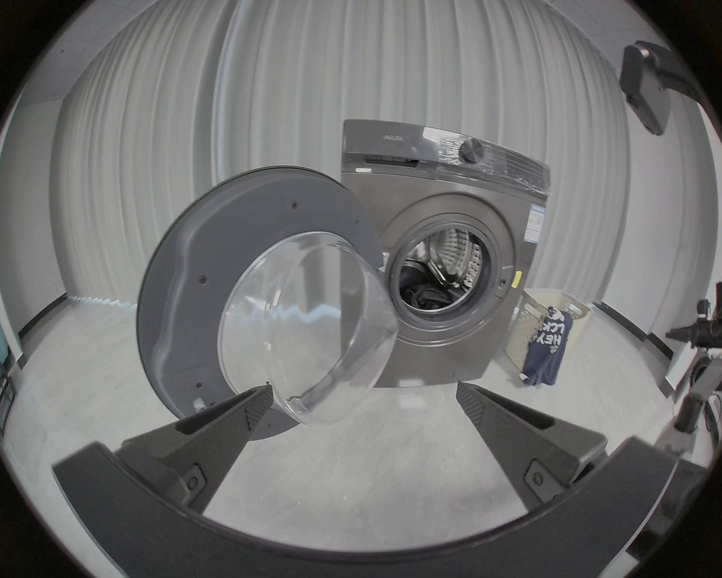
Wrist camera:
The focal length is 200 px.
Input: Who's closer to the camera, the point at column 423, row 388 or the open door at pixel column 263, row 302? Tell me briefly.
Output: Should be the open door at pixel column 263, row 302.
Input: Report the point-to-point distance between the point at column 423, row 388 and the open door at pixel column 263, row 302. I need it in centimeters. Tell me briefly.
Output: I'd say 73.2 cm.
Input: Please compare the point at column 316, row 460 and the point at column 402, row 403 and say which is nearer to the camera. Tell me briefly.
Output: The point at column 316, row 460.
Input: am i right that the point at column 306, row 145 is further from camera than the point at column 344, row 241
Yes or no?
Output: Yes.
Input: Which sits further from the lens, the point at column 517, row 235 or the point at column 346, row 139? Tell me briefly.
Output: Probably the point at column 517, row 235.
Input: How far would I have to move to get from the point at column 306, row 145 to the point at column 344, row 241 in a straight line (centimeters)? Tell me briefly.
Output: My estimate is 76.6 cm.
